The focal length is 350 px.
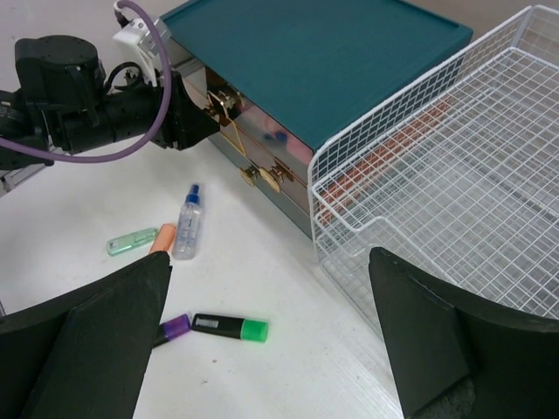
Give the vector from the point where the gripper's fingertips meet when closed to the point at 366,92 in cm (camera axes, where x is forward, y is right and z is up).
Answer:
(18.8, 8.9, 13.7)

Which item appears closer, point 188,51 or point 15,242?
point 188,51

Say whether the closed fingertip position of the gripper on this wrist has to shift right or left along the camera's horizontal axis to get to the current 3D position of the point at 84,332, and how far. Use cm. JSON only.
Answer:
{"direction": "left", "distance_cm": 4.3}

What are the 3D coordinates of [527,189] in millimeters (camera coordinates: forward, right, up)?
(499, 361, 32)

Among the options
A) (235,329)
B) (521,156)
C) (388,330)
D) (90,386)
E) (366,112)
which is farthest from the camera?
(521,156)

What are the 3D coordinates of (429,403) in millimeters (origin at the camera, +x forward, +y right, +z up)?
(90, 39, -50)

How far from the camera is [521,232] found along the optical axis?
0.477m

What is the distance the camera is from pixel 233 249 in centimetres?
53.0

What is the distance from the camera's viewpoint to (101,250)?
562 millimetres

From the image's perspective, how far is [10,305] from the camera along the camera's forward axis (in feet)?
1.753

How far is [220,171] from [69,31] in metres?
0.430

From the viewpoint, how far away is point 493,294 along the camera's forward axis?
0.438m

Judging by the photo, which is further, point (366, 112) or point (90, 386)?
point (366, 112)

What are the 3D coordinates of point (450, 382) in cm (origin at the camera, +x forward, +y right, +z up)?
(7.8, 3.9, -3.9)

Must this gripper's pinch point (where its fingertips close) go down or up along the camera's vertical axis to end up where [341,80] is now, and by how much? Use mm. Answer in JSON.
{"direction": "up", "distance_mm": 153}

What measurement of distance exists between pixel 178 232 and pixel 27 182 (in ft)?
1.212

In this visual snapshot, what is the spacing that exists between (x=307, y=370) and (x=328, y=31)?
0.408 m

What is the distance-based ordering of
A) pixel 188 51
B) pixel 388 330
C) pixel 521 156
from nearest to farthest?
pixel 388 330
pixel 188 51
pixel 521 156

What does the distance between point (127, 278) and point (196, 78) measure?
0.411 m

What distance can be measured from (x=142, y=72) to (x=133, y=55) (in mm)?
20

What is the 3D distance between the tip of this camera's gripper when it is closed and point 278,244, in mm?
376

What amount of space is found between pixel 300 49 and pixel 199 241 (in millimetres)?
318

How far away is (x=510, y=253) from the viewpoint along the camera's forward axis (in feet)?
1.525

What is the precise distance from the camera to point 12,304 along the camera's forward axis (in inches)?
21.07

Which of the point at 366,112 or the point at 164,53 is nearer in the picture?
the point at 366,112

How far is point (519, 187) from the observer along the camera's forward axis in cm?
50.0

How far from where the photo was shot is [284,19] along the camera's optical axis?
0.420 metres
